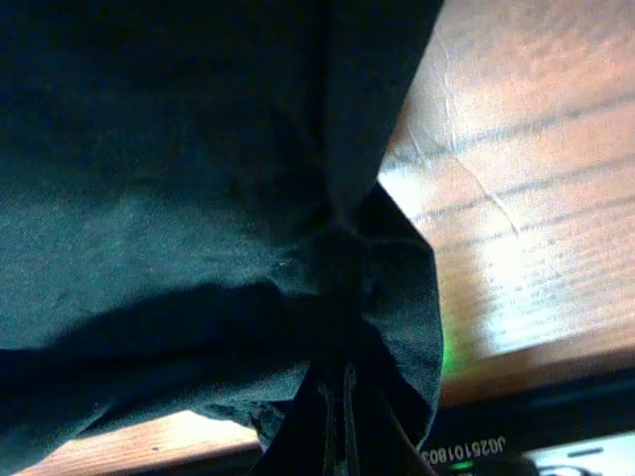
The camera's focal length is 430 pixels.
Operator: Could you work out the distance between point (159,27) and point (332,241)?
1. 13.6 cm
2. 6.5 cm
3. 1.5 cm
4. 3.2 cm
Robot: 2
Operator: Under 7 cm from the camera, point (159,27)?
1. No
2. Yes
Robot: 1
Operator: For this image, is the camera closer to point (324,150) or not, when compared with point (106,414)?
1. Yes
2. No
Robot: 1
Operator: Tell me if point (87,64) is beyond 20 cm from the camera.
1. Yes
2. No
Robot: 2
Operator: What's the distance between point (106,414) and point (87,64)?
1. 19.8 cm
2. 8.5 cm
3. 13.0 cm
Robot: 3
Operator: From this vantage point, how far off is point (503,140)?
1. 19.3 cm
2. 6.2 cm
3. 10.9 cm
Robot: 3
